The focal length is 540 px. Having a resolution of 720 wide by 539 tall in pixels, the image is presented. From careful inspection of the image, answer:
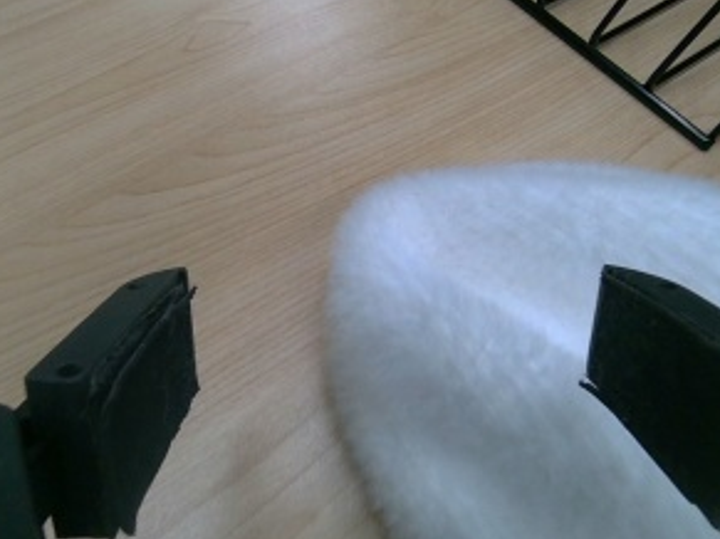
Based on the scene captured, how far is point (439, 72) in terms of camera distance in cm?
22.6

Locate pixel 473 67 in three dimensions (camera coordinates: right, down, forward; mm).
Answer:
(48, -86, 229)

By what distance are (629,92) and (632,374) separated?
0.179 m

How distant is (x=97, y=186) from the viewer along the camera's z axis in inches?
7.37

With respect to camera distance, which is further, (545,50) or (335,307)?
(545,50)

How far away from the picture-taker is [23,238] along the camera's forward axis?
0.175 metres

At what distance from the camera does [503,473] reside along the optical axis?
6.05 inches

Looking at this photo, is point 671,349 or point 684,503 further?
point 684,503

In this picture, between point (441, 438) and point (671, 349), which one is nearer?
point (671, 349)

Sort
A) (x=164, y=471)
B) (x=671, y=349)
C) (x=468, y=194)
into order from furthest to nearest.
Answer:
(x=468, y=194)
(x=164, y=471)
(x=671, y=349)

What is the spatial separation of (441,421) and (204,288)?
8.5cm

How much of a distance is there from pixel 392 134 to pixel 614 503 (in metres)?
0.143

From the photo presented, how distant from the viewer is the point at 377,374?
16.4cm

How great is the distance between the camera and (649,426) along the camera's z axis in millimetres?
87

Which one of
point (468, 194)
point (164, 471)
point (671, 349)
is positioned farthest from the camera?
point (468, 194)

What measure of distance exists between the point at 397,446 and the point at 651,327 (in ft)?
0.286

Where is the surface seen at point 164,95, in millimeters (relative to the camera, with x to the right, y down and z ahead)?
(-78, -69, 209)

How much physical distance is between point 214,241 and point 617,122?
166 mm

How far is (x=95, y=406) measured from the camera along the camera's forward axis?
0.064 meters

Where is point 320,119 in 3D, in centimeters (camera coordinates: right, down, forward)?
(-1.6, -5.9, 20.9)

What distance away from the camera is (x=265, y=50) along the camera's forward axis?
225mm

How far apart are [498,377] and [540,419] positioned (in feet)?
0.055

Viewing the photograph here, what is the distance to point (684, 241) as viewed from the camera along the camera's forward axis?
19.3 centimetres
